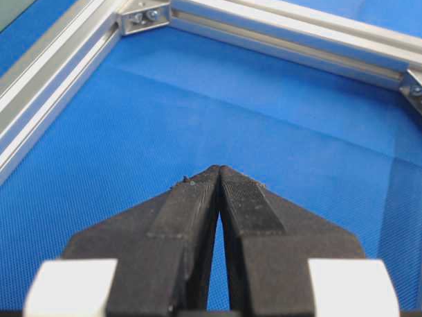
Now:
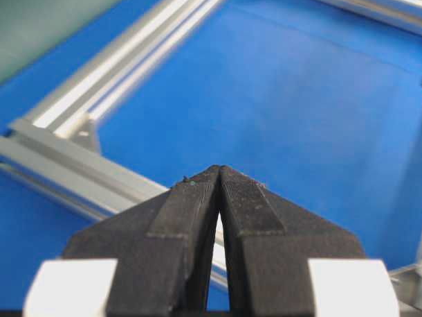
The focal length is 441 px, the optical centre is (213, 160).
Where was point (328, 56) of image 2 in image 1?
[251, 134]
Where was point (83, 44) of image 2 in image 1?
out of view
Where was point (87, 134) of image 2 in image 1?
out of view
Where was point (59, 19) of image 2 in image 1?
out of view
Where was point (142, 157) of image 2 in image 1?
out of view
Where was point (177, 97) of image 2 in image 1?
[21, 243]
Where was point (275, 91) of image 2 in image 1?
hidden
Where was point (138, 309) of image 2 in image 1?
on the gripper
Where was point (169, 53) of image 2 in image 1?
[15, 161]
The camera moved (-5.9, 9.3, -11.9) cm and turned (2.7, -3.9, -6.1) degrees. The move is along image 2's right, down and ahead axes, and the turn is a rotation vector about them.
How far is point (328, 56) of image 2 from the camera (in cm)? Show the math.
Match in image 1: (251, 134)
Lens distortion: small
With the camera's turn undone = (251, 134) rotated by (-2.7, 3.9, 6.1) degrees = (283, 160)
Disparity in y = 160 - 56 = 104 px
Pixels from centre = 160 - 160 = 0 px
Depth = (focal length × move down - pixels from centre × move ahead) / disparity = (441 × 9.3 - 0 × (-11.9)) / 104 = (4101.3 - 0) / 104 = 4101.3 / 104 = 39.4 cm
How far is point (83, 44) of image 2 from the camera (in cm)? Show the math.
Match in image 1: out of view, so can't triangulate
Estimated depth ≈ 38.6 cm
